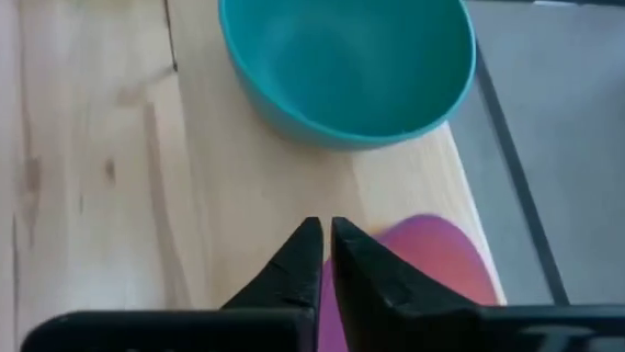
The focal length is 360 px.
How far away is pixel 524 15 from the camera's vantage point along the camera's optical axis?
1891 mm

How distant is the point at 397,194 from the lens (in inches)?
9.71

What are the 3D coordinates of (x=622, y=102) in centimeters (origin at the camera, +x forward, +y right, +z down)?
(188.1, 158.2, -37.5)

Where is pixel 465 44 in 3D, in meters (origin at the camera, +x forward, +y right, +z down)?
(0.200, 0.084, -0.072)

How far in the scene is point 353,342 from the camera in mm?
83

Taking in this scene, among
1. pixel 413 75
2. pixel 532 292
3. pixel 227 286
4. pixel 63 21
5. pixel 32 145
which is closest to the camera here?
pixel 227 286

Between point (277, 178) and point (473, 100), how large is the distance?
5.350 feet

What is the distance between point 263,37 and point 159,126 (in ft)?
0.594

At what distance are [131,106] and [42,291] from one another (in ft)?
0.624

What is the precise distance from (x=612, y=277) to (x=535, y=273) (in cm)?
38.3

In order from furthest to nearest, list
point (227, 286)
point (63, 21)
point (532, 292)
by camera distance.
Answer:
point (532, 292) > point (63, 21) > point (227, 286)

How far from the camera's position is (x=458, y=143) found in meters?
1.550

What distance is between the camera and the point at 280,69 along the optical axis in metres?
0.251

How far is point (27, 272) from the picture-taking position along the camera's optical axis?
0.983 ft

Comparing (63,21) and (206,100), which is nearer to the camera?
(206,100)

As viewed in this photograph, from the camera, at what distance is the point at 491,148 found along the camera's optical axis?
158.7cm

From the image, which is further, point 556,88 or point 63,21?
point 556,88

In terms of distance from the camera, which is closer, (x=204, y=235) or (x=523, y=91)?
(x=204, y=235)

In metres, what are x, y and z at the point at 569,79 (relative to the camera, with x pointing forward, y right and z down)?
(1.838, 1.290, -0.484)

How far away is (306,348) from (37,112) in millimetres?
413

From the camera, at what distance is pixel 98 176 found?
337 millimetres

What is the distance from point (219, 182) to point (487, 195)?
59.69 inches

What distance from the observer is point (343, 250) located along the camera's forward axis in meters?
0.086
